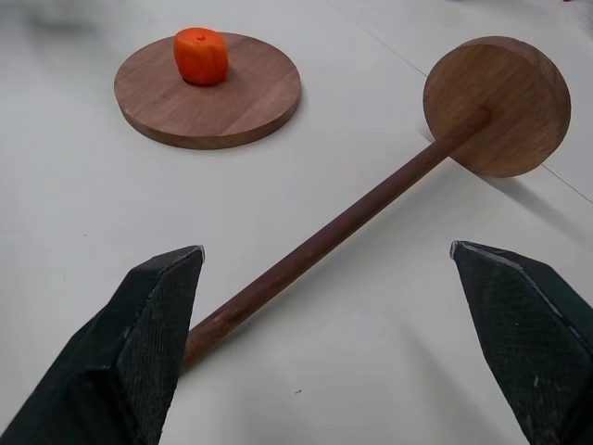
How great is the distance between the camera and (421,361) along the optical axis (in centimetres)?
17.2

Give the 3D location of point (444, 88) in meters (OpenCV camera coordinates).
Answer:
(0.099, -0.087, 0.238)

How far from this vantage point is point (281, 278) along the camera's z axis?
0.164 meters

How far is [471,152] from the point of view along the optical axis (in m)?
0.253

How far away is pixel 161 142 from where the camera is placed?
25.6 centimetres

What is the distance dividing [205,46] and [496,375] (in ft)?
0.852

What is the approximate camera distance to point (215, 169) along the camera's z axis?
0.813 feet

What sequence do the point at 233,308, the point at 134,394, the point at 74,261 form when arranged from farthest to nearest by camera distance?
the point at 74,261, the point at 233,308, the point at 134,394

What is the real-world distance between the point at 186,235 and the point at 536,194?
24.4 centimetres

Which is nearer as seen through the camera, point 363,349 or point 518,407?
point 518,407

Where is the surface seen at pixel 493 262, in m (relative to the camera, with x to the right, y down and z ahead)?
(0.045, 0.009, 0.083)

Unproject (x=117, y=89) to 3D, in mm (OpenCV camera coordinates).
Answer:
(-130, -98, 270)

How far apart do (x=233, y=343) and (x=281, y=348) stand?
23 millimetres

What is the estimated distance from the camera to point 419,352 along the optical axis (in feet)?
0.574

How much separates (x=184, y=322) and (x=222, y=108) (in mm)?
210

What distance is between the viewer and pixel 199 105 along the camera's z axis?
10.53 inches

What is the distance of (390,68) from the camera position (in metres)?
0.347

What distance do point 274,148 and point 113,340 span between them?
0.218 meters

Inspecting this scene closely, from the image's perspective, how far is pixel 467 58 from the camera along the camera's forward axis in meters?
0.218

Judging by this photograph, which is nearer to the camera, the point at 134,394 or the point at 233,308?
the point at 134,394

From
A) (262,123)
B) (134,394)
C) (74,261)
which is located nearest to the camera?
(134,394)

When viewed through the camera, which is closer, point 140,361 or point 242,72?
point 140,361
